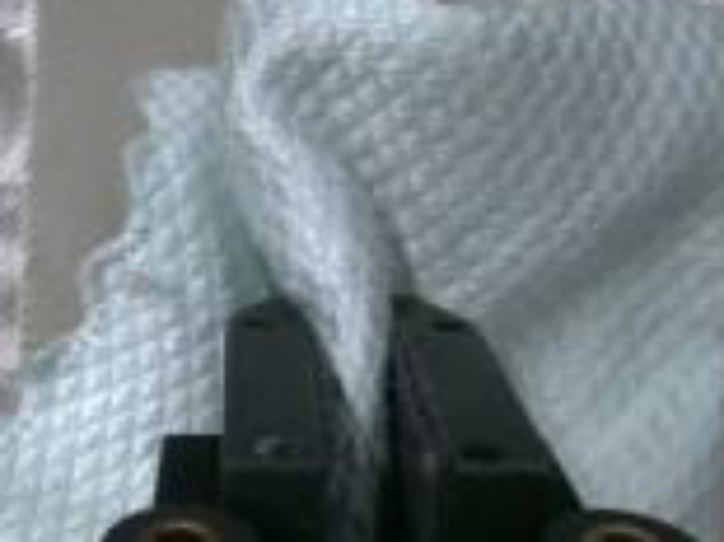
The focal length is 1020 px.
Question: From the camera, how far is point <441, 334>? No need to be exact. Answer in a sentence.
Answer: I'd estimate 106 millimeters.

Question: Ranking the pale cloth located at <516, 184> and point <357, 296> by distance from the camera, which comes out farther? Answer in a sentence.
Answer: The farther one is the pale cloth located at <516, 184>.

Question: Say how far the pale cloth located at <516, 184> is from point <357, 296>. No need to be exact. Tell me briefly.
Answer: Best guess: 46 millimeters.

